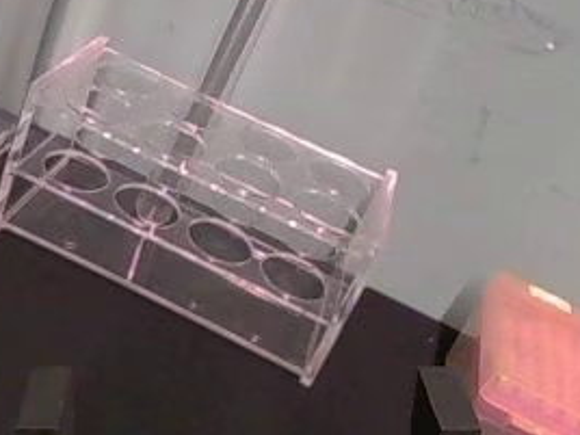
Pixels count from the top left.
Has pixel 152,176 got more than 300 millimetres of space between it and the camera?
yep
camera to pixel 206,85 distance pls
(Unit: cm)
41.8
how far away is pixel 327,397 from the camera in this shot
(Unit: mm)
375
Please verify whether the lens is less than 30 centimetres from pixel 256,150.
nope
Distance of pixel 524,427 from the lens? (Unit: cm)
34.6
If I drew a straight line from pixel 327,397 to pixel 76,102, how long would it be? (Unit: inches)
7.2
